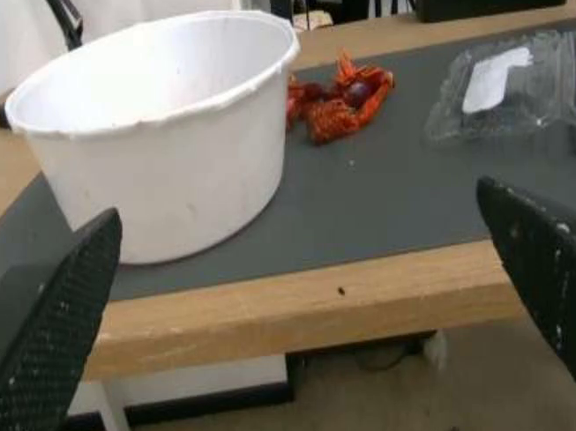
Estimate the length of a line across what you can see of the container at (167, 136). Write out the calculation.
True span: about 17.2 cm
Endpoints: (52, 189), (286, 82)
Span in the image = sqrt((286 - 52)^2 + (189 - 82)^2) = 257 px
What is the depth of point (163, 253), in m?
0.299
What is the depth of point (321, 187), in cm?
35.3
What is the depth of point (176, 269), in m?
0.300
